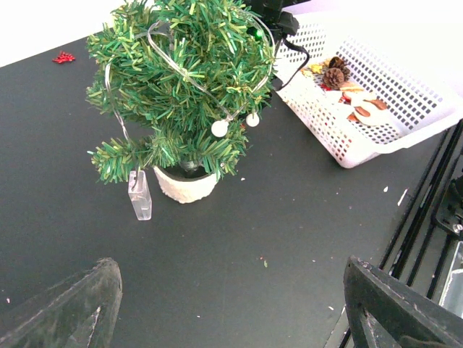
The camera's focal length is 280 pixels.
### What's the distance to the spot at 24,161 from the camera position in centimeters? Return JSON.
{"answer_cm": 42.1}

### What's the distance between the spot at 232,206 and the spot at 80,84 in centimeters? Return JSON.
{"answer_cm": 37.1}

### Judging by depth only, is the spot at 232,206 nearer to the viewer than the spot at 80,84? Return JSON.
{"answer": true}

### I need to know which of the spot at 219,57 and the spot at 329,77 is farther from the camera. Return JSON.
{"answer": "spot at 329,77"}

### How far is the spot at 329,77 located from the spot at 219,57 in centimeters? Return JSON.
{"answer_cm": 45.3}

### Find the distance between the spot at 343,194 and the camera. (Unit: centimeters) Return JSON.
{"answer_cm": 47.0}

